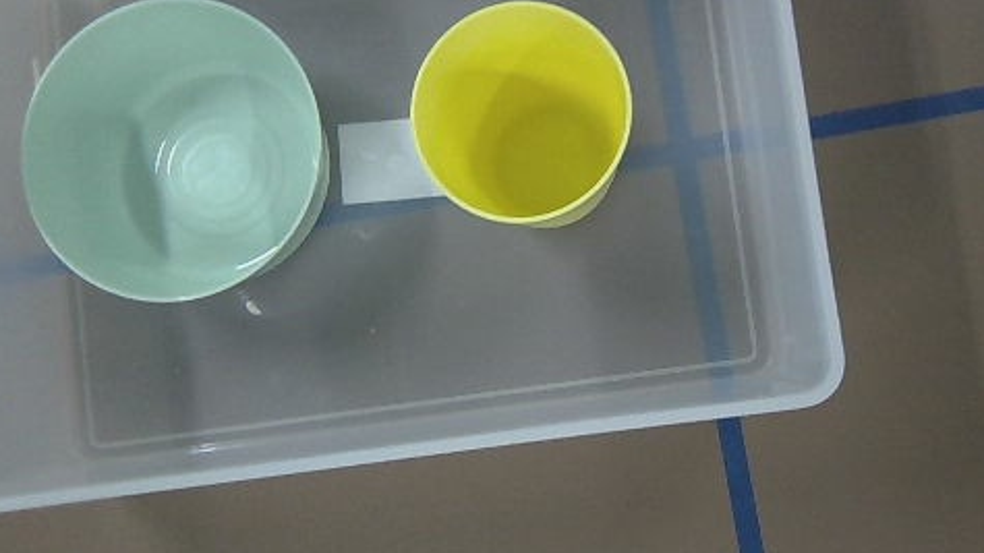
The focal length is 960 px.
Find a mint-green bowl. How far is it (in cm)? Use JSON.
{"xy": [172, 131], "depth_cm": 42.5}
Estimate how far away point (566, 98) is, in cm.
40.6
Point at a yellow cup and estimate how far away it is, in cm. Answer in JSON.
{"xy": [523, 94], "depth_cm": 40.3}
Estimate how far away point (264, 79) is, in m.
0.42
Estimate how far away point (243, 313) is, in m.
0.42
